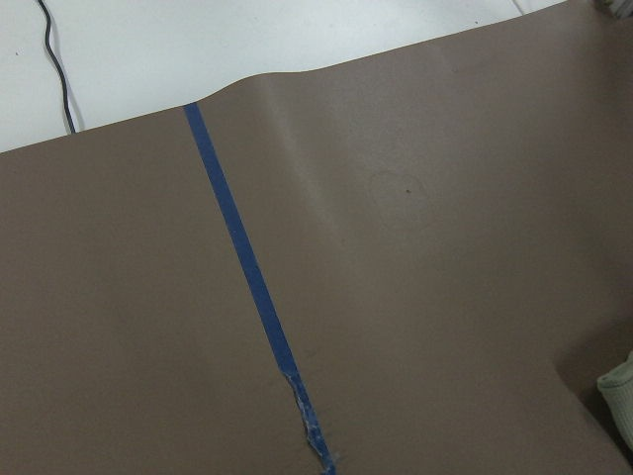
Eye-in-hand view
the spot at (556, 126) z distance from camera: 35cm
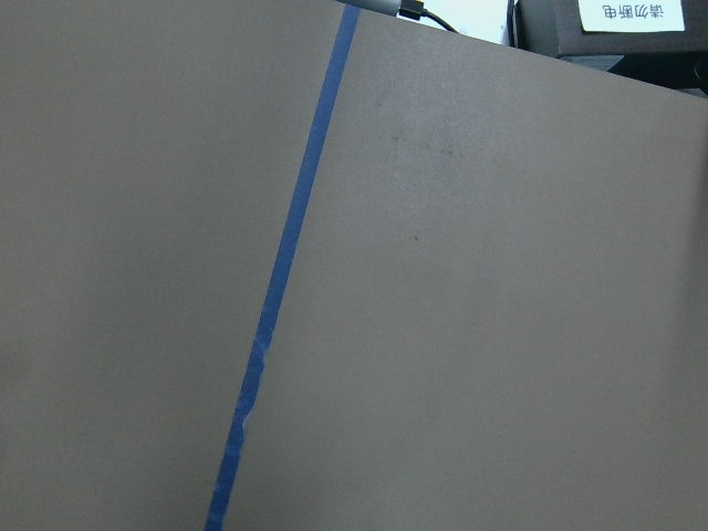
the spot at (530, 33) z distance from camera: 42cm
